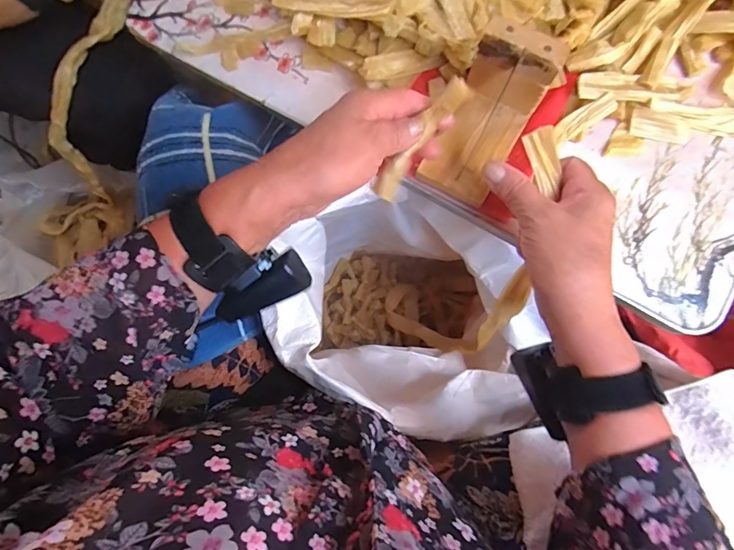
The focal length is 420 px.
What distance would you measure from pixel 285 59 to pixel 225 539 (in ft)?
1.276

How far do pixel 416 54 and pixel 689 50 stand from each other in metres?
0.241

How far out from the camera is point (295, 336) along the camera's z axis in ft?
1.313

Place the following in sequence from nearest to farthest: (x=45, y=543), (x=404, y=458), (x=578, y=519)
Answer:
(x=45, y=543) → (x=578, y=519) → (x=404, y=458)

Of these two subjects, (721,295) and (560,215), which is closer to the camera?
(560,215)

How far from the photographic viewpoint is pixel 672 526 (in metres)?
0.227

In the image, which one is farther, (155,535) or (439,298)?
(439,298)

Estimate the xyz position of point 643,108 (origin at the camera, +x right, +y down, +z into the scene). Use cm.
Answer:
(23.7, -14.3, 36.0)

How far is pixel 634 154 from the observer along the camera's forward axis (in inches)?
14.30

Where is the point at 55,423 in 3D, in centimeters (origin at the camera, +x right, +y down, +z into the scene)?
(-17.5, 8.4, 23.6)

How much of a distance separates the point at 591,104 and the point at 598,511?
0.310 metres

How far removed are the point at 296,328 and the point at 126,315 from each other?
0.571 feet

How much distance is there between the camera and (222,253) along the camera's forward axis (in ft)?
0.850

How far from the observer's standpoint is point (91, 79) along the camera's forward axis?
49.3 centimetres

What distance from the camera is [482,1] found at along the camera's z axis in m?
0.361

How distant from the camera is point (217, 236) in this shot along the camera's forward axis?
0.256 m

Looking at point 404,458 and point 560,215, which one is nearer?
point 560,215

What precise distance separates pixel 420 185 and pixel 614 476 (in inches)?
9.83

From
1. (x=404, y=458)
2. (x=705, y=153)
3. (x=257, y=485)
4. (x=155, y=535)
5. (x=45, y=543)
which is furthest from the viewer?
(x=705, y=153)

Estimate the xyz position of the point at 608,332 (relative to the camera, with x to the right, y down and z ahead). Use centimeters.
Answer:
(14.5, 3.4, 25.2)

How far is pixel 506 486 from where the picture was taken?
39.4 centimetres

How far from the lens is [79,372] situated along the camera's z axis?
251 millimetres

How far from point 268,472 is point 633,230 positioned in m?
0.338
